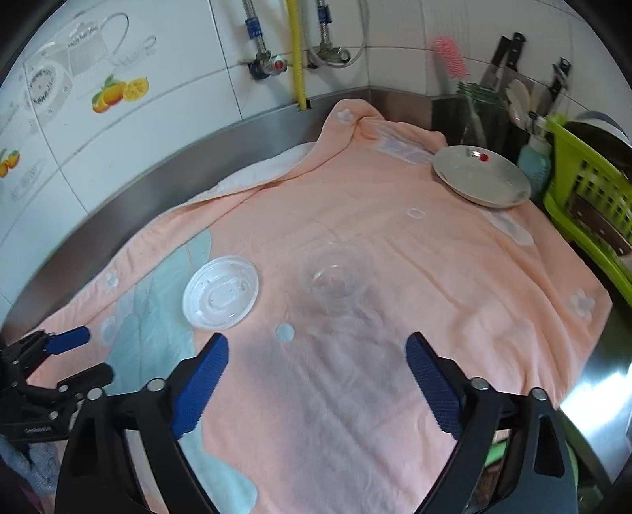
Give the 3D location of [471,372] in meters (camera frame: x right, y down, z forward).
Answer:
(0.140, 0.093, 0.170)

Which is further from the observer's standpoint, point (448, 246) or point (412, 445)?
point (448, 246)

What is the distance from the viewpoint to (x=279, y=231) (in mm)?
322

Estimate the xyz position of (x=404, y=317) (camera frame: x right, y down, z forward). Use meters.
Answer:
(0.086, 0.046, 0.219)

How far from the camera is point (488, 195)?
0.970ft

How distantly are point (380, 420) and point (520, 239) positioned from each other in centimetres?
30.2

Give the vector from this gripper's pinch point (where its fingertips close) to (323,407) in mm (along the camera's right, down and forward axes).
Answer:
(6, 79, 51)

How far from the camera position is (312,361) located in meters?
0.208

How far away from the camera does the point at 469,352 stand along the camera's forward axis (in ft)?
0.596

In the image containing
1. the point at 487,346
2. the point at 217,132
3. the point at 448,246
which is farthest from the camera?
the point at 217,132

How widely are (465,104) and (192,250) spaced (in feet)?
1.869

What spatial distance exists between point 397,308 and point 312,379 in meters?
0.106

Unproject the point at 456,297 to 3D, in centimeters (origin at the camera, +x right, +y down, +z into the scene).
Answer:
(14.6, 2.9, 21.9)

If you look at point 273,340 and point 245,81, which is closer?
point 273,340

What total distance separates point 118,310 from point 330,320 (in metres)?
0.321

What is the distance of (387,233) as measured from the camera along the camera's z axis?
0.949ft

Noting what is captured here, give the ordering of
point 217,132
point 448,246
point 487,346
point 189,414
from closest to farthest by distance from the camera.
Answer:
1. point 189,414
2. point 487,346
3. point 448,246
4. point 217,132

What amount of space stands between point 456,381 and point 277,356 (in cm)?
17.5

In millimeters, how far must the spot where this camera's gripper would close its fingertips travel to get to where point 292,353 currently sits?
99

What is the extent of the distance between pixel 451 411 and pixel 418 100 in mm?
520

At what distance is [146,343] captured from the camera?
0.240 m

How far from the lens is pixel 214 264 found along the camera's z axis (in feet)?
0.916

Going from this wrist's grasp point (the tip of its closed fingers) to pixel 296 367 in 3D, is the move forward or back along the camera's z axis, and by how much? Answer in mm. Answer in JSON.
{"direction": "forward", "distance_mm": 78}

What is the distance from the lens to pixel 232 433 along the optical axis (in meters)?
0.172

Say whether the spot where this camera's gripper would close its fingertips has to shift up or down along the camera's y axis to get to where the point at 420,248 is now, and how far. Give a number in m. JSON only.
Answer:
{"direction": "up", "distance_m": 0.060}

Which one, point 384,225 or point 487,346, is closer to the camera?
point 487,346

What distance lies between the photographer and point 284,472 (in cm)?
14.6
